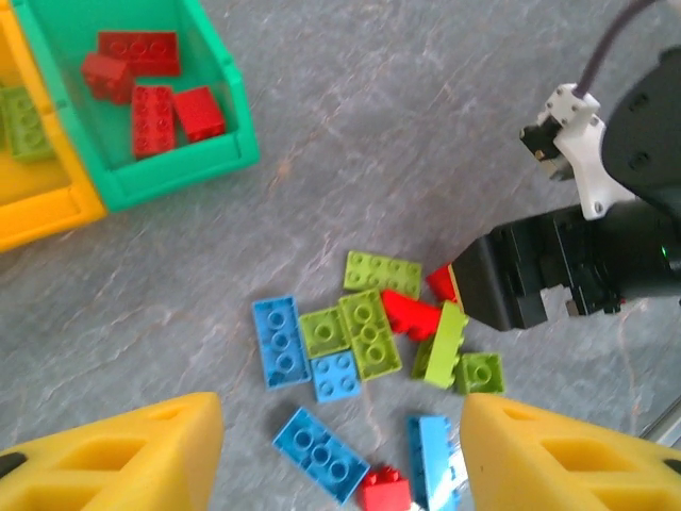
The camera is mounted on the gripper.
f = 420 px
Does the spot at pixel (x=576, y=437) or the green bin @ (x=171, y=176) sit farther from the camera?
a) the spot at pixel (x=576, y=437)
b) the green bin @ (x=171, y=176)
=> b)
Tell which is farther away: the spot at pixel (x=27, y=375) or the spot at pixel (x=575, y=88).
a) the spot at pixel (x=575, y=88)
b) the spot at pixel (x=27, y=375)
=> b)
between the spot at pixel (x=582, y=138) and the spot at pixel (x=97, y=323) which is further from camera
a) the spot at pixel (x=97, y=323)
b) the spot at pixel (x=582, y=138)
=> a)
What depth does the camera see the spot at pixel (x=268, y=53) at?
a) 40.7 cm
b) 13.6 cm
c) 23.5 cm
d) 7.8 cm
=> a)
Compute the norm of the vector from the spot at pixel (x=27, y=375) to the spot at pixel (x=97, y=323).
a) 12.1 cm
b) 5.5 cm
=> b)
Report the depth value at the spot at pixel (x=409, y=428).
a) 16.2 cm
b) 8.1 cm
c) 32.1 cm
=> c)
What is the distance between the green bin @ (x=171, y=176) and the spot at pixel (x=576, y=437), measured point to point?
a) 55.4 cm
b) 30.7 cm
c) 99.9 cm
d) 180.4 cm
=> b)
